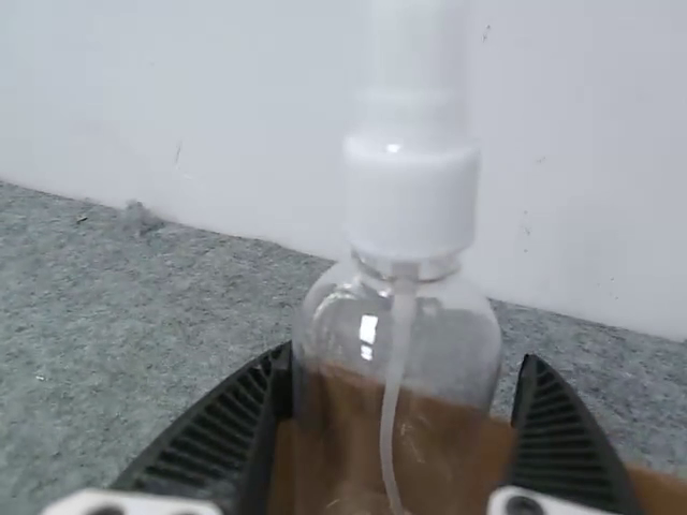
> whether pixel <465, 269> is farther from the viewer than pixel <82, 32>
no
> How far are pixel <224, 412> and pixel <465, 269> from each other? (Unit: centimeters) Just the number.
19.4
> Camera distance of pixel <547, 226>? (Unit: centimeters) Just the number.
24.1
